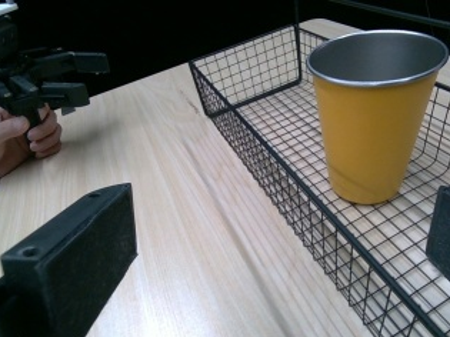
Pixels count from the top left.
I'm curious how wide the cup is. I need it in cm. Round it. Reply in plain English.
Around 7 cm, I'd say.
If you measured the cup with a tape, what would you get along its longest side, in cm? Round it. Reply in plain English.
Probably 12 cm.
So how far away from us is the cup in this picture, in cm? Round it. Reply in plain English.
About 19 cm from the camera.
